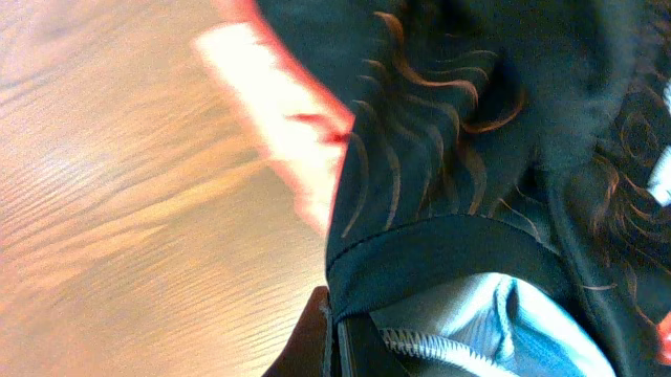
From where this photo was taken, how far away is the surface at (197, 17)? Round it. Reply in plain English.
The range from the camera to the surface at (197, 17) is 30 centimetres.
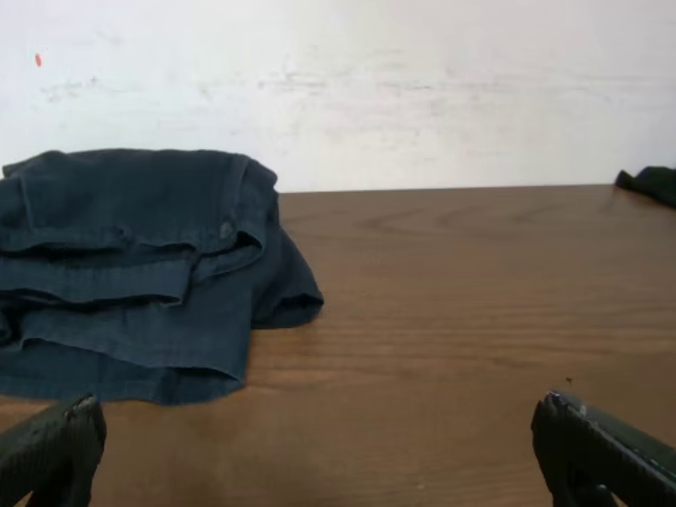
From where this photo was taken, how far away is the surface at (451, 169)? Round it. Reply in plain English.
The range from the camera to the surface at (451, 169) is 65 centimetres.
